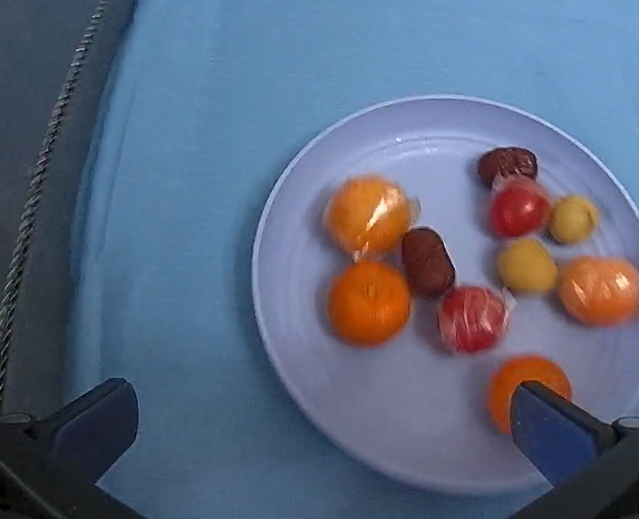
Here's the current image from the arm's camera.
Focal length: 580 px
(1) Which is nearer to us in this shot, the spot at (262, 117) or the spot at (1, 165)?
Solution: The spot at (1, 165).
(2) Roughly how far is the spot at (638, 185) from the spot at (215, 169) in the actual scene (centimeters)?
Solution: 24.0 centimetres.
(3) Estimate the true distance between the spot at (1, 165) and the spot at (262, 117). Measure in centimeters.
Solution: 14.5 centimetres.
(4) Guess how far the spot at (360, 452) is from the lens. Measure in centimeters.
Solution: 21.4 centimetres.
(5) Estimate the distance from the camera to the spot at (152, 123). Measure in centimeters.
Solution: 30.0 centimetres.
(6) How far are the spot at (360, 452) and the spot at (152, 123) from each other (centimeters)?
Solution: 20.4 centimetres.
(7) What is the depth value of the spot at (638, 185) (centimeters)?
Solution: 29.4 centimetres.
